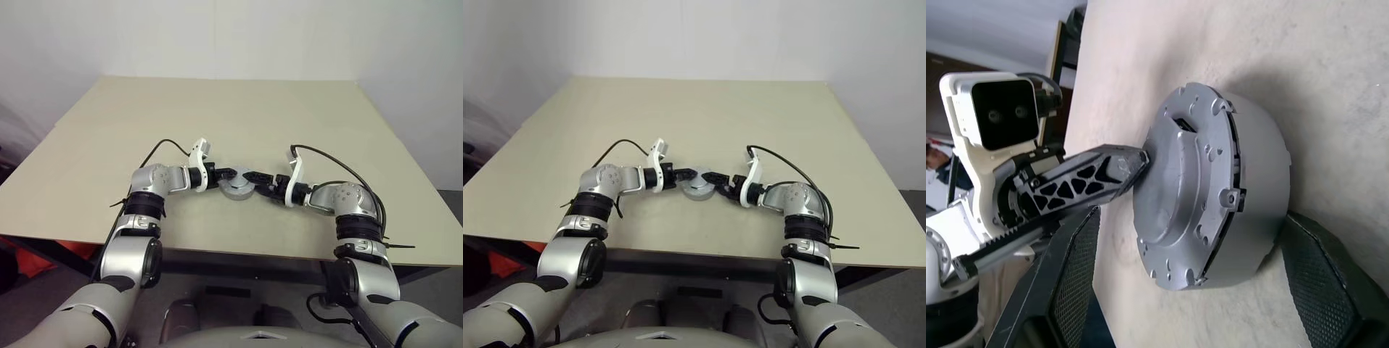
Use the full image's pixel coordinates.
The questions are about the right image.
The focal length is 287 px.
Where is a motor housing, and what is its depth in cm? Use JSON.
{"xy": [1260, 190], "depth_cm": 8.4}
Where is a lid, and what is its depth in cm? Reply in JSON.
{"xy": [1176, 181], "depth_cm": 10.5}
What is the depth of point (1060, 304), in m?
0.063
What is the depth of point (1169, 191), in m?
0.108
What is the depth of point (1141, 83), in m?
0.261
